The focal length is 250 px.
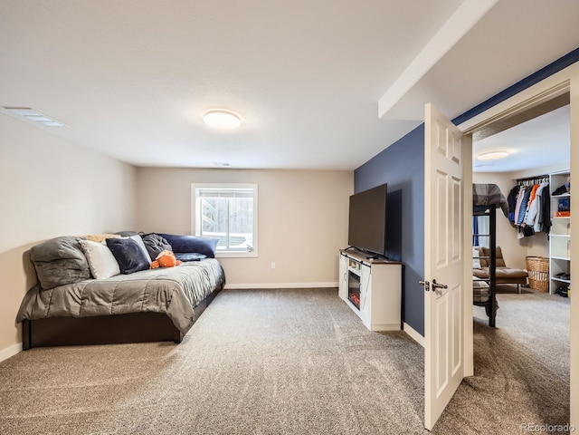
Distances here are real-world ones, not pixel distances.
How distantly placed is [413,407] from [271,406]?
98 centimetres

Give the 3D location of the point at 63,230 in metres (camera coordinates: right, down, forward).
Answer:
(-2.71, 0.16, 3.06)

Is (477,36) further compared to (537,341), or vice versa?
(537,341)

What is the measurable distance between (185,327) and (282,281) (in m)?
2.48

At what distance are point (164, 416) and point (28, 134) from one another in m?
3.00

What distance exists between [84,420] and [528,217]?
681cm

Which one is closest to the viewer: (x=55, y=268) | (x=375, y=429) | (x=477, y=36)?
(x=477, y=36)

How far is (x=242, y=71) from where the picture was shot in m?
1.72

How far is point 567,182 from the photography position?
4.65 meters

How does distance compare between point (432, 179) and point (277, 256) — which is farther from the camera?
point (277, 256)

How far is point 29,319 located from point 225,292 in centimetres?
258

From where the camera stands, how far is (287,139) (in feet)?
10.3

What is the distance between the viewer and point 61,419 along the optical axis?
1.66 metres

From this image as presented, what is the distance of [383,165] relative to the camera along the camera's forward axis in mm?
3660

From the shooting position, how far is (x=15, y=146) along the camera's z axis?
2.49 metres

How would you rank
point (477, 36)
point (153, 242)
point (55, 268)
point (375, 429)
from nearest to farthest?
point (477, 36) < point (375, 429) < point (55, 268) < point (153, 242)

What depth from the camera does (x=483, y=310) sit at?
375 centimetres

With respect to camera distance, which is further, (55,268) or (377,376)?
(55,268)

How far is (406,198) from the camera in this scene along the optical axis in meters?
3.03

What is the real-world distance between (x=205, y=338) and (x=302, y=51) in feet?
9.31

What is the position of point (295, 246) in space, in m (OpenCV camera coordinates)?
(0.12, 0.56, 5.00)

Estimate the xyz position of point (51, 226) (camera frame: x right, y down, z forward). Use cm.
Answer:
(-268, 10, 287)

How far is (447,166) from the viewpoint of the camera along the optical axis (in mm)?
1790
